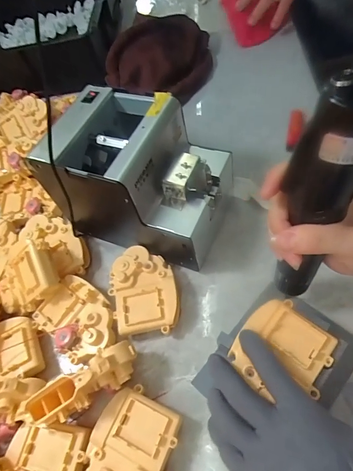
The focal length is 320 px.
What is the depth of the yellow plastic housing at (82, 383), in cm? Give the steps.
Edge pixels: (16, 418), (133, 347)
Physical size ≈ 12.4 cm
Size in pixels = sqrt((133 - 16)^2 + (418 - 347)^2) = 137 px
Depth = focal length * physical size / size in pixels = 320 * 12.4 / 137 = 29.0 cm
